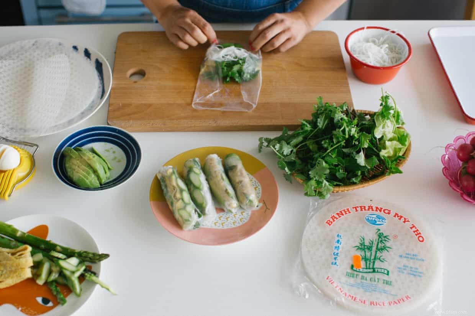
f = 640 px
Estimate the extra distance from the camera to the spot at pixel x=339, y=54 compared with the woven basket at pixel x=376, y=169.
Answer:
235 millimetres.
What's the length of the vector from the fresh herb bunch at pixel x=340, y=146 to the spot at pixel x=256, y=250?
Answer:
224 millimetres.
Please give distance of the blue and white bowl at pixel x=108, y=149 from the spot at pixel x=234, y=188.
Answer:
250 millimetres.
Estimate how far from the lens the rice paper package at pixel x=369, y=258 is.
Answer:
1010 millimetres.
